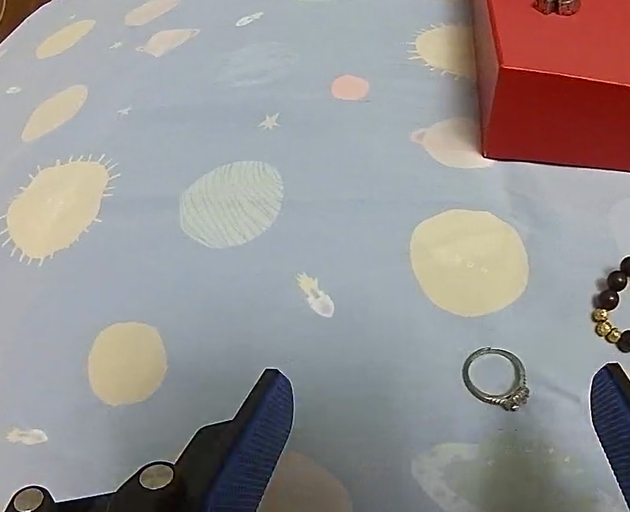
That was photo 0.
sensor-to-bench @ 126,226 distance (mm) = 207
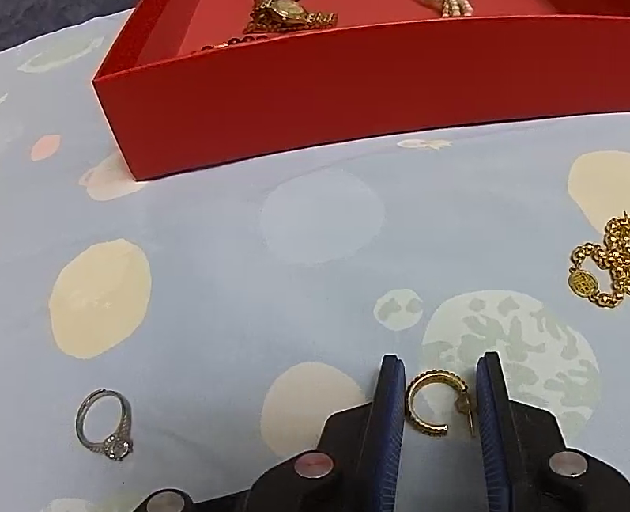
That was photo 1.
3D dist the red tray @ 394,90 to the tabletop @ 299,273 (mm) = 76
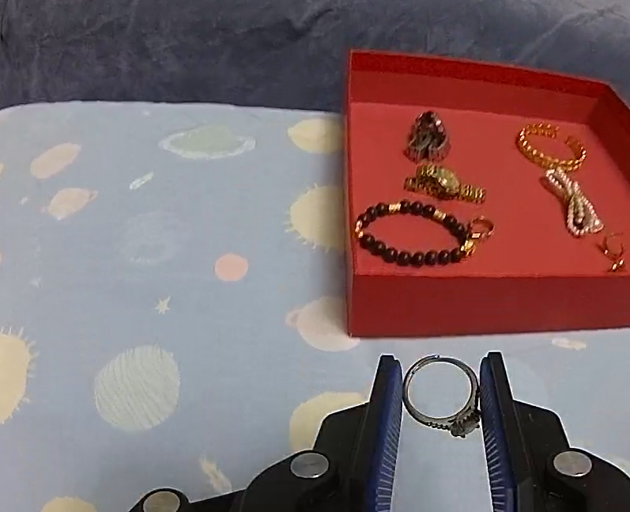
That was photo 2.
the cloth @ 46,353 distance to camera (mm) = 235
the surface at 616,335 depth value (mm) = 239
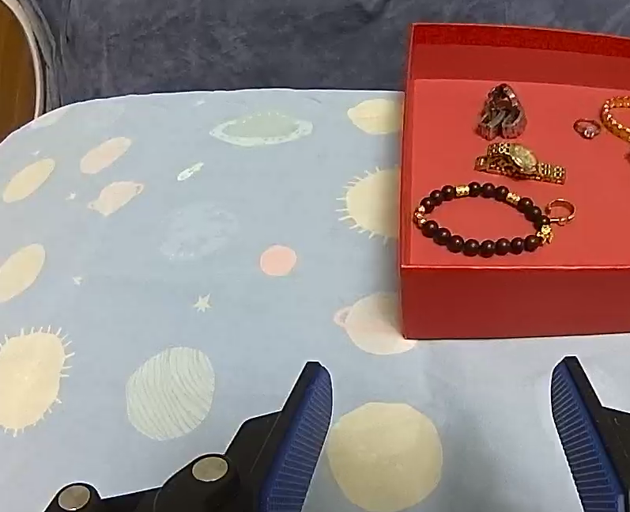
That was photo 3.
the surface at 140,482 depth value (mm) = 186
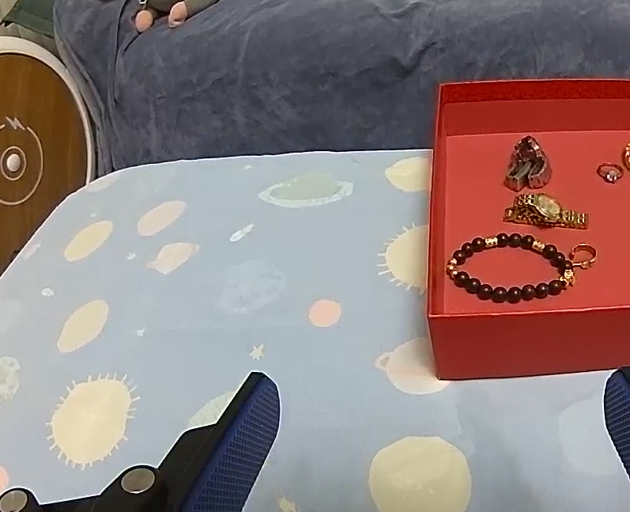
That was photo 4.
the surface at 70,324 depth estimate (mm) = 335
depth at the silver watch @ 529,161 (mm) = 322
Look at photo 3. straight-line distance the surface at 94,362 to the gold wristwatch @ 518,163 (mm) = 257
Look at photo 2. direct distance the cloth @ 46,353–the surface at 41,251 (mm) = 79
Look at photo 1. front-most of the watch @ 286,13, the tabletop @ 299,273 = tabletop
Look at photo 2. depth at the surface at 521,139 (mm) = 362
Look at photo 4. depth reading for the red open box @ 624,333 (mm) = 181
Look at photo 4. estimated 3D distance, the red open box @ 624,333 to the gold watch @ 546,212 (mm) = 116
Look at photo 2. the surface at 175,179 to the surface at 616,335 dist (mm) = 301
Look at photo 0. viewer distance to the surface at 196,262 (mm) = 191
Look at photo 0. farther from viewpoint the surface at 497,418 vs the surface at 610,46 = surface at 610,46
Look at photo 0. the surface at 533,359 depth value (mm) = 151
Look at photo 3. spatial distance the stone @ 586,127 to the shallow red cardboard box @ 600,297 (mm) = 173
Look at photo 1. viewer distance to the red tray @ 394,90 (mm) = 172
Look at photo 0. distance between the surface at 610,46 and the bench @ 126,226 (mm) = 297
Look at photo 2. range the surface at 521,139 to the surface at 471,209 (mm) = 101
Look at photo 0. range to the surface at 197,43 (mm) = 286
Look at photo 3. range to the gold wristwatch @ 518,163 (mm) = 261
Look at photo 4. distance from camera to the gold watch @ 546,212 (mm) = 278
